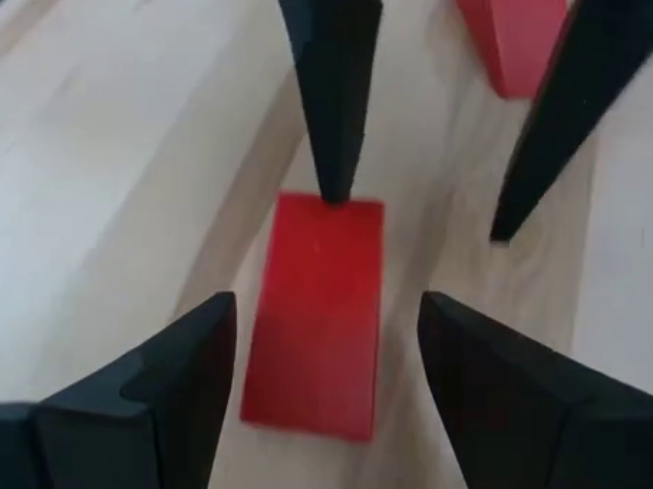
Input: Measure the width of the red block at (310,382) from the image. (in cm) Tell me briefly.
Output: Around 2.8 centimeters, I'd say.
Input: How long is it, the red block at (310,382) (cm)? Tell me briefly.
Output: 5.4 centimeters or so.
